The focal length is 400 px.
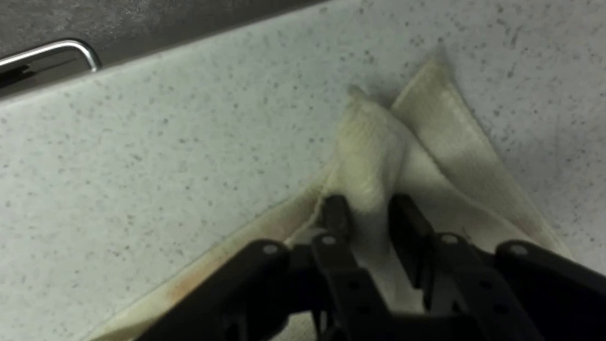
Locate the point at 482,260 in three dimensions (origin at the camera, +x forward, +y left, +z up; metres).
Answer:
(0.121, -0.053, -0.027)

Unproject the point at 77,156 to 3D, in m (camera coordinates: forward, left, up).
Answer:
(0.155, 0.089, 0.005)

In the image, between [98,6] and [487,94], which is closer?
[487,94]

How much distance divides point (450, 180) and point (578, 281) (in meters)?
0.07

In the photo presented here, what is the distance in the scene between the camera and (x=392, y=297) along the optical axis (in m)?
0.17

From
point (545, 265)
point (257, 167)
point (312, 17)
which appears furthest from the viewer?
point (257, 167)

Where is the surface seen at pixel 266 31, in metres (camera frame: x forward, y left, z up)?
(0.144, 0.013, 0.050)

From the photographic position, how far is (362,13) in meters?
0.14

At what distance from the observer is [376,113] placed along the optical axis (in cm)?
15.1

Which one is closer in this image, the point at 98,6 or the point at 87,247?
the point at 87,247

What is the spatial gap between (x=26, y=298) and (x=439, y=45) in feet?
0.68

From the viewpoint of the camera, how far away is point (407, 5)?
0.14 m

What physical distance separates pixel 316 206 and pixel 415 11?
83 millimetres

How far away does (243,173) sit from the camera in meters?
0.17

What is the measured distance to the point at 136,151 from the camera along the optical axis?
15.7 centimetres

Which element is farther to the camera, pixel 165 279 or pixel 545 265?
pixel 165 279

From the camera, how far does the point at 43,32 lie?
2.804 ft

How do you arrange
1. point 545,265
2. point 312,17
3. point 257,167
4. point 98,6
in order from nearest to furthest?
point 545,265, point 312,17, point 257,167, point 98,6

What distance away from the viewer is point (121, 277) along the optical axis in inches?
7.08

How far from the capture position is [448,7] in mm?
146

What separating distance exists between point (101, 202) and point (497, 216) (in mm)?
166

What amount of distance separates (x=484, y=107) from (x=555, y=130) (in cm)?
3.4

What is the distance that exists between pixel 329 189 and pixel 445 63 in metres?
0.07
